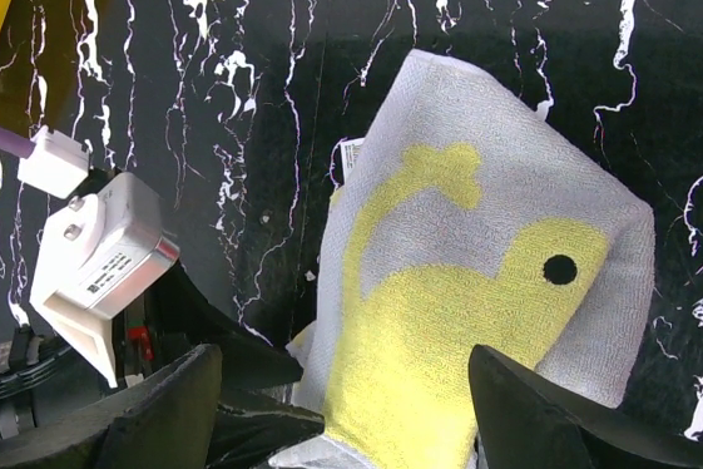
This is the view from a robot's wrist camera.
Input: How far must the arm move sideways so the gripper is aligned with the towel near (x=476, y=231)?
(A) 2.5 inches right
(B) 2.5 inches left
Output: (A) 2.5 inches right
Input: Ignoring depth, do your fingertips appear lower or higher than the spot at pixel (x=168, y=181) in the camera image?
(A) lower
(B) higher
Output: (A) lower
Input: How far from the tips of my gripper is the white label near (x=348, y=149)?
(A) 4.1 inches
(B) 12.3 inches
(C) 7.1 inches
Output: (C) 7.1 inches
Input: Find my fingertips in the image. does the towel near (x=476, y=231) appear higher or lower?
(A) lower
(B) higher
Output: (B) higher
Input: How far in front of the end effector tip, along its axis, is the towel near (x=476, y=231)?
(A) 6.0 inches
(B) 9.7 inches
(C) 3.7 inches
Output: (C) 3.7 inches
